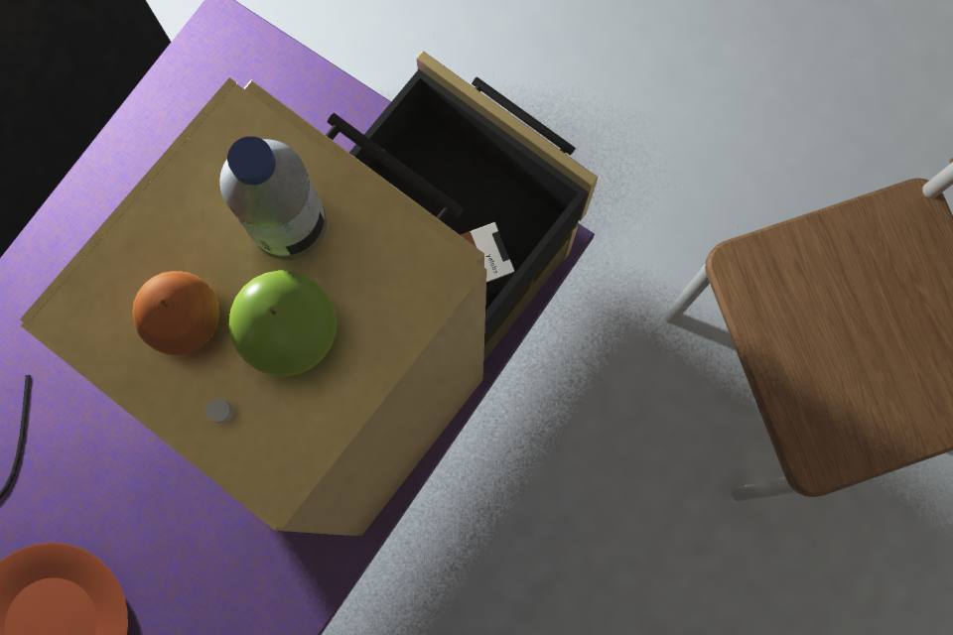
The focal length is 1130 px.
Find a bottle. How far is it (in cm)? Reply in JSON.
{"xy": [273, 197], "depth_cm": 77.6}
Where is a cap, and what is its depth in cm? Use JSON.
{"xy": [219, 411], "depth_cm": 85.7}
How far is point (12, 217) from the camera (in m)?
1.998
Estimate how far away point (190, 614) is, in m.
1.432
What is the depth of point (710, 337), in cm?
229.7
